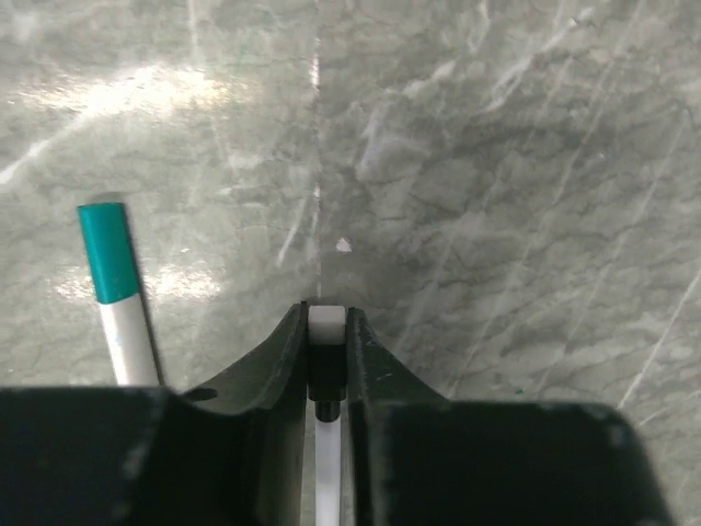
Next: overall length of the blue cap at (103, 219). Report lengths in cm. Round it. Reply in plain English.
The length of the blue cap at (103, 219) is about 3 centimetres.
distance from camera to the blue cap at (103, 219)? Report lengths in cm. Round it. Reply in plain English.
The picture puts the blue cap at (103, 219) at a depth of 13 centimetres.
